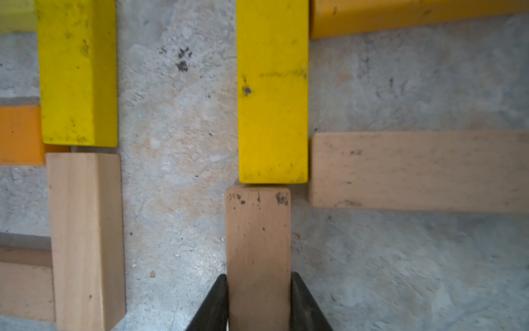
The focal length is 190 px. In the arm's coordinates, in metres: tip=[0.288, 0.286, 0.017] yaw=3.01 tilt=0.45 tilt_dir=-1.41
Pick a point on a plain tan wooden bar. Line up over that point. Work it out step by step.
Plain tan wooden bar: pixel (258, 243)
Going straight down, the gripper lands at: (257, 281)
Gap right in the image ~ 0.002 m
Gap up in the image ~ 0.023 m
Image right, in the arm's axes = (cos(yaw), sin(yaw)) = (cos(3.01), sin(3.01)) = (-0.991, 0.131)
Image up, in the arm's axes = (-sin(yaw), cos(yaw)) = (-0.131, -0.991)
Move = gap right * image right + gap up * image up = 0.002 * (-0.991, 0.131) + 0.023 * (-0.131, -0.991) = (-0.005, -0.023) m
Target = tip + move = (0.288, 0.286) + (-0.005, -0.023) = (0.283, 0.263) m
Length of the move = sqrt((-0.005)**2 + (-0.023)**2) = 0.024 m
Lined up before the move (within 0.02 m)? 0.024 >= 0.02, so no
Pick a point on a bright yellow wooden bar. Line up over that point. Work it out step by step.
Bright yellow wooden bar: pixel (273, 91)
Going straight down, the gripper lands at: (257, 281)
Gap right in the image ~ 0.008 m
Gap up in the image ~ 0.084 m
Image right, in the arm's axes = (cos(yaw), sin(yaw)) = (cos(3.01), sin(3.01)) = (-0.991, 0.131)
Image up, in the arm's axes = (-sin(yaw), cos(yaw)) = (-0.131, -0.991)
Move = gap right * image right + gap up * image up = 0.008 * (-0.991, 0.131) + 0.084 * (-0.131, -0.991) = (-0.019, -0.082) m
Target = tip + move = (0.288, 0.286) + (-0.019, -0.082) = (0.269, 0.204) m
Length of the move = sqrt((-0.019)**2 + (-0.082)**2) = 0.084 m
Lined up before the move (within 0.02 m)? 0.084 >= 0.02, so no
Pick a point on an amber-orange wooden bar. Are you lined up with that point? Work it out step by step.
Amber-orange wooden bar: pixel (415, 17)
Going straight down, the gripper lands at: (257, 281)
Gap right in the image ~ 0.066 m
Gap up in the image ~ 0.113 m
Image right, in the arm's axes = (cos(yaw), sin(yaw)) = (cos(3.01), sin(3.01)) = (-0.991, 0.131)
Image up, in the arm's axes = (-sin(yaw), cos(yaw)) = (-0.131, -0.991)
Move = gap right * image right + gap up * image up = 0.066 * (-0.991, 0.131) + 0.113 * (-0.131, -0.991) = (-0.080, -0.103) m
Target = tip + move = (0.288, 0.286) + (-0.080, -0.103) = (0.208, 0.183) m
Length of the move = sqrt((-0.080)**2 + (-0.103)**2) = 0.130 m
Lined up (within 0.02 m)? 0.130 >= 0.02, so no
